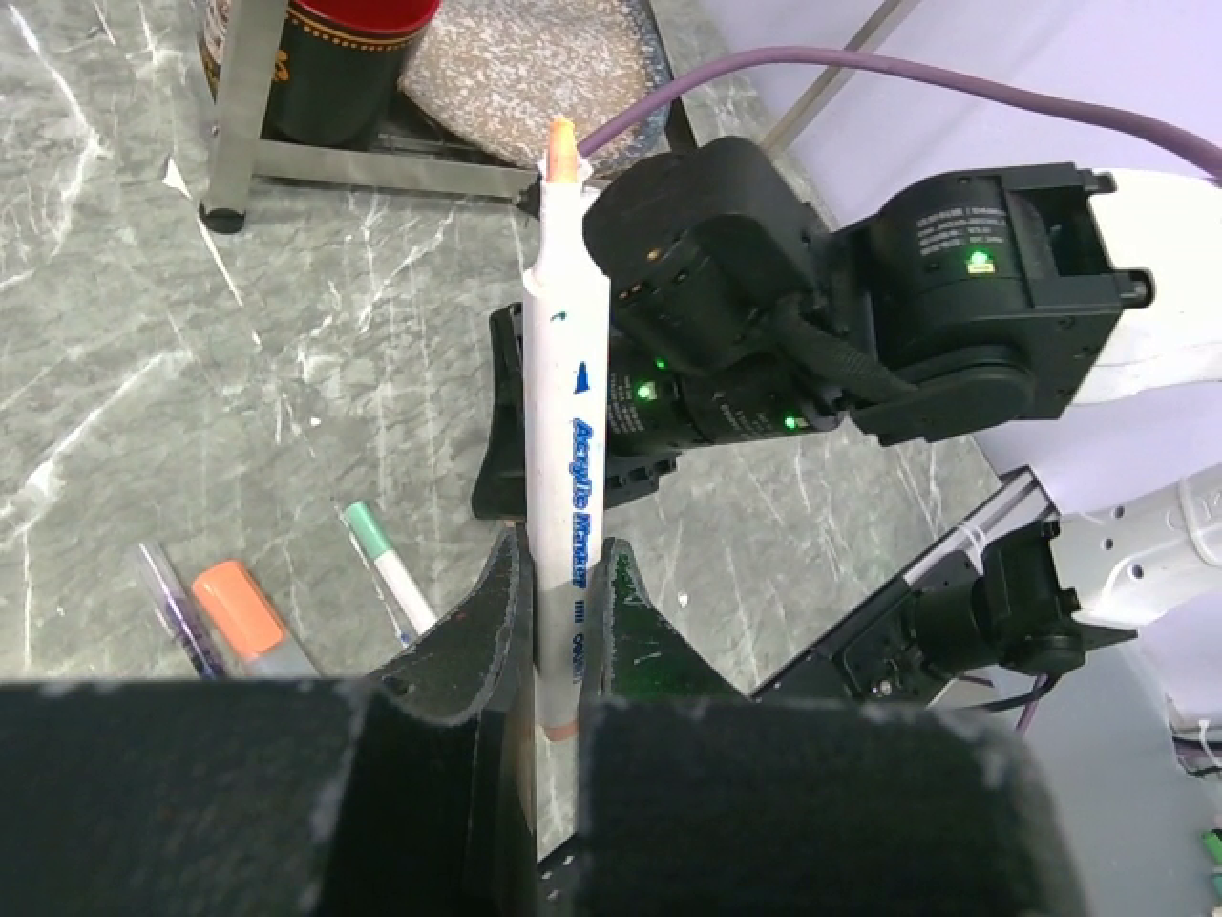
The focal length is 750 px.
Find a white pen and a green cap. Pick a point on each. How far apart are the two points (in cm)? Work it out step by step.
White pen: at (566, 304), depth ≈ 10.1 cm
Green cap: at (358, 516), depth ≈ 38.6 cm
Offset across the image ≈ 13.3 cm
Depth offset = 38.6 - 10.1 = 28.5 cm
Distance = √(offset across the image² + depth offset²) = √(13.3² + 28.5²) = 31.5 cm
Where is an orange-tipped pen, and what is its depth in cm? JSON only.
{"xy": [562, 144], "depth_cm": 9.6}
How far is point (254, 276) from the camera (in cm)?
41.6
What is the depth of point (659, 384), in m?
0.303
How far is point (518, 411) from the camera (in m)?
0.350
